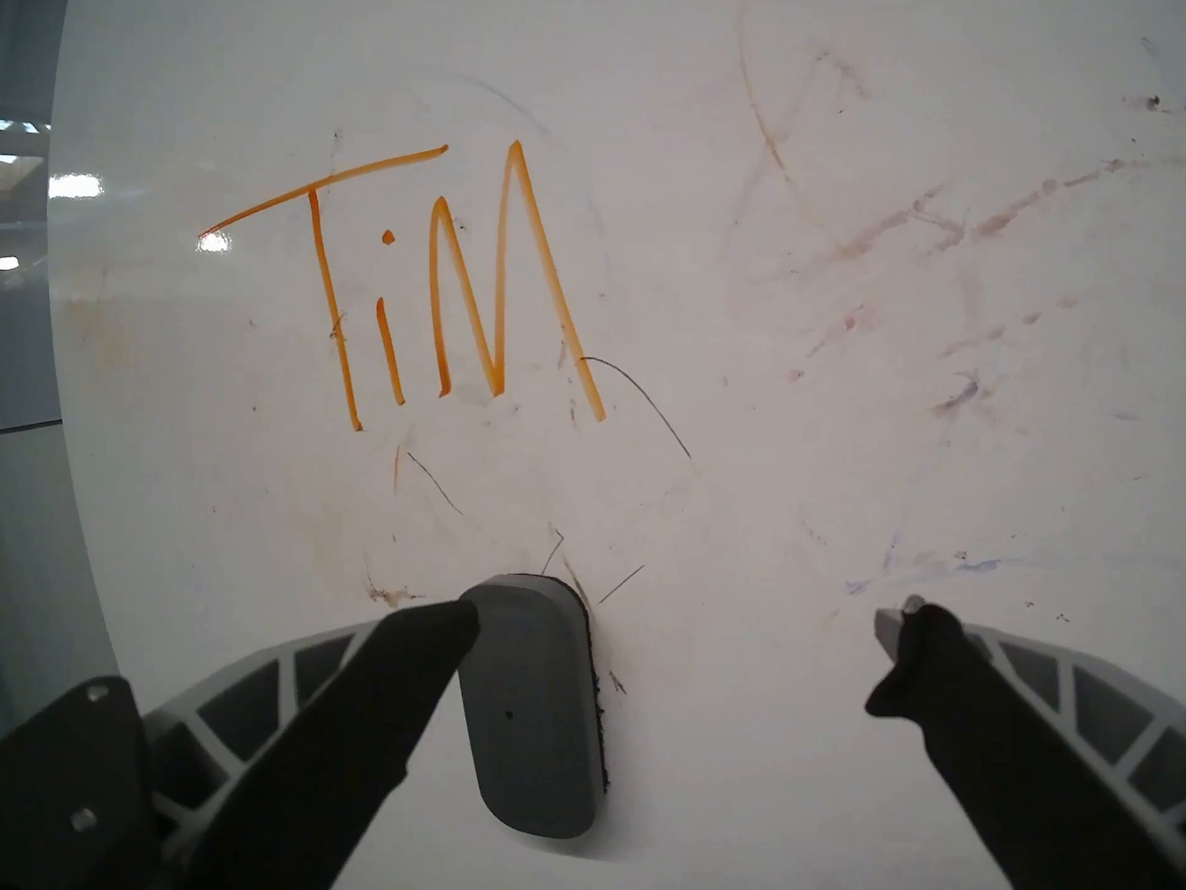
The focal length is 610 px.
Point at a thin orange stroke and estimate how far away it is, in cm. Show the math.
Position in the image: (308, 189)
Opposite edges: (310, 188), (356, 431)
Size in pixels = sqrt((356 - 310)^2 + (431 - 188)^2) = 247 px
Real size ≈ 11.6 cm
Distance = focal length * real size / size in pixels = 610 * 11.6 / 247 = 28.6 cm
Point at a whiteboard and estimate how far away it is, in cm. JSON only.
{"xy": [1006, 215], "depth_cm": 19.9}
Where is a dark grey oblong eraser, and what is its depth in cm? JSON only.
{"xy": [524, 675], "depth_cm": 25.0}
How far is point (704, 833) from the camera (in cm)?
27.1
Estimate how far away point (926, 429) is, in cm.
21.9
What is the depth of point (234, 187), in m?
0.274
